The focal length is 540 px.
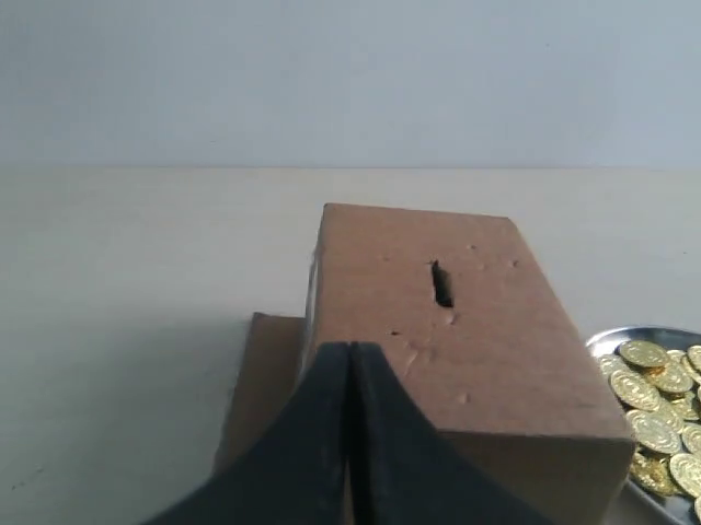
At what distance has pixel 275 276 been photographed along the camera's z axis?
485mm

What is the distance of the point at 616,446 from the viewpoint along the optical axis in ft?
0.712

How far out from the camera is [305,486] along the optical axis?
2.57 inches

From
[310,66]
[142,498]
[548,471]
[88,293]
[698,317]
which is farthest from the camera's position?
[310,66]

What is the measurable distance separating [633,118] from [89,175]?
70.9 cm

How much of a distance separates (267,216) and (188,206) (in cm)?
8.7

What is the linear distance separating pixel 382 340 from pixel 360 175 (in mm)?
454

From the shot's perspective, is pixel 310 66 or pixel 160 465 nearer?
pixel 160 465

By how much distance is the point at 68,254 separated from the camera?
1.623 ft

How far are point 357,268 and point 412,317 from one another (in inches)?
1.95

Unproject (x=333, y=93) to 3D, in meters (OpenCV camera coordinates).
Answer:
(-0.018, -0.178, 0.663)

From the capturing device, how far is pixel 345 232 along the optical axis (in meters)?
0.343

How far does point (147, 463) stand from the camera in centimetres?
31.3

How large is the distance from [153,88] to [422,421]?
0.626 m

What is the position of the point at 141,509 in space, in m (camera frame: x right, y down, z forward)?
(-0.110, 0.144, 0.289)

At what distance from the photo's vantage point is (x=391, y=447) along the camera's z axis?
7.6 cm

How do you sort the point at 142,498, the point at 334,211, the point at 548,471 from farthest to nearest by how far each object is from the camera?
the point at 334,211 > the point at 142,498 > the point at 548,471

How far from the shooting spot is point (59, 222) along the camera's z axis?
0.542 metres

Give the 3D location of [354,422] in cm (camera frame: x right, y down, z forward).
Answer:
(0.1, 3.3, 9.7)

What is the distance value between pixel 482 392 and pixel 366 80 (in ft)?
1.644

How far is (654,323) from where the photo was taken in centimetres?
47.0

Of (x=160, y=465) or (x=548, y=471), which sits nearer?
(x=548, y=471)

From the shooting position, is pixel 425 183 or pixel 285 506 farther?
pixel 425 183
